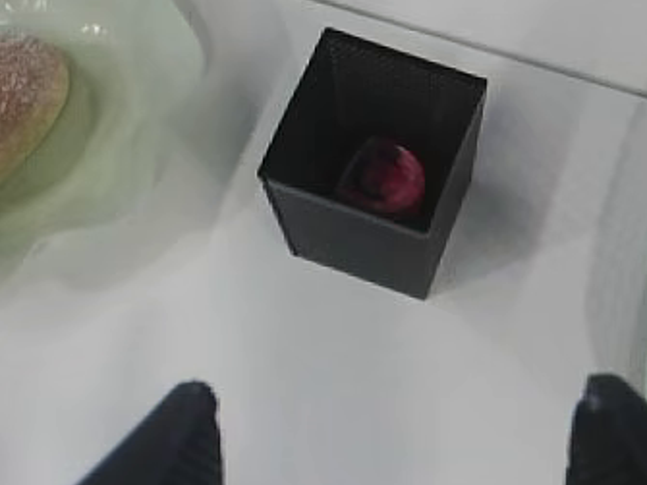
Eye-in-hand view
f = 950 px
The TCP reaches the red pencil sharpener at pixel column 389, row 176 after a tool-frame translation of 0.6 cm right, 10.4 cm down and 32.4 cm forward.
